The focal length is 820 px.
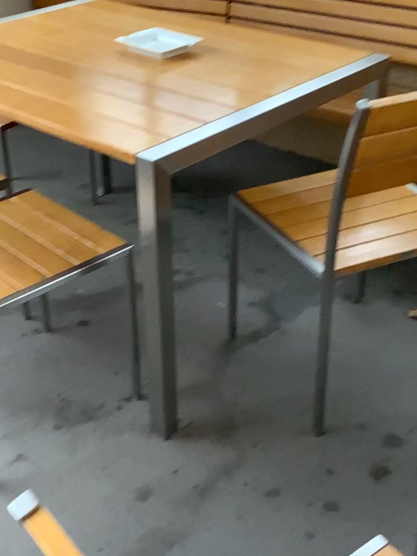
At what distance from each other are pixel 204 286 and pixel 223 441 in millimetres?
718

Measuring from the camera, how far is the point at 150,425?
2016mm

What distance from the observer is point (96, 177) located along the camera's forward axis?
3.19 meters

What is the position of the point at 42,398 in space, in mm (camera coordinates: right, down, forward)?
(-429, 311, 2110)

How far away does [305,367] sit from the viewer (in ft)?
7.47

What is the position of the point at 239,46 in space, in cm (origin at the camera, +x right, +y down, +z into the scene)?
(9, -65, 229)

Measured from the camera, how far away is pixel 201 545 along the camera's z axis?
173 centimetres

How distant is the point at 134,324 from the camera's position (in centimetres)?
227

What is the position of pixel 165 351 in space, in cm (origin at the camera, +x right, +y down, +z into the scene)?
(-10, 17, 192)

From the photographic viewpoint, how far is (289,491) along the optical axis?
1855 millimetres

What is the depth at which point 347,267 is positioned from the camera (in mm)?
1875

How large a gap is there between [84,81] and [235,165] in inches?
52.9

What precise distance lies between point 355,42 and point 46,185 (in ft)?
4.19

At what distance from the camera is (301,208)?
2.14m

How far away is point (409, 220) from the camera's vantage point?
1960 mm
